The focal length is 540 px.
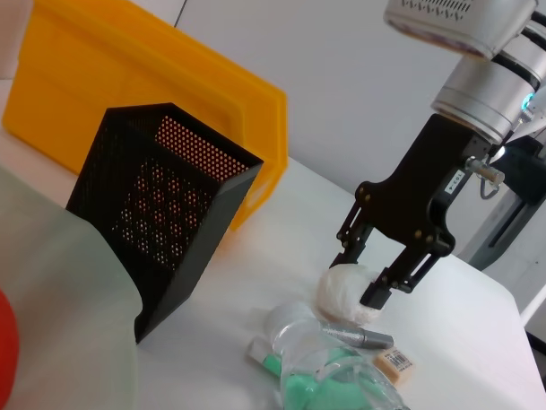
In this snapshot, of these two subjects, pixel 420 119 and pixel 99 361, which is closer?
pixel 99 361

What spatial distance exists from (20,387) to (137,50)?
24.7 centimetres

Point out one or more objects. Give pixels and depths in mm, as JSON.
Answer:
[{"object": "white paper ball", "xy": [348, 291], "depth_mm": 414}]

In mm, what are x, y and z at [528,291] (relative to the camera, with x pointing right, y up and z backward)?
(920, -311, -2005)

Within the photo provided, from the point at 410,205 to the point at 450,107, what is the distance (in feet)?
0.244

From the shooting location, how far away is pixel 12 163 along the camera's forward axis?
408 mm

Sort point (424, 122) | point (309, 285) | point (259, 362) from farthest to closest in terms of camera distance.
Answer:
point (424, 122) > point (309, 285) > point (259, 362)

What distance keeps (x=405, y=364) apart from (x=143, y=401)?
20.8 centimetres

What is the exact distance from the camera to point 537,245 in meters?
1.950

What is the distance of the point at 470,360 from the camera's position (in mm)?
495

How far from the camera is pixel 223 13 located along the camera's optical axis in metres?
0.813

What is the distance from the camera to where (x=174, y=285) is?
0.302 metres

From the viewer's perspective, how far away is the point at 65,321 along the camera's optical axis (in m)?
0.240

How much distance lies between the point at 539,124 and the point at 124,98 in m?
1.685

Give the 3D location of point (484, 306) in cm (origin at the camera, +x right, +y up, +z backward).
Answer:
(24.3, -11.7, -63.7)

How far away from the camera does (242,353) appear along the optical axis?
13.61 inches

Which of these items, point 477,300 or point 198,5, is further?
point 198,5

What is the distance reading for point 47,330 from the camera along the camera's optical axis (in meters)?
0.238
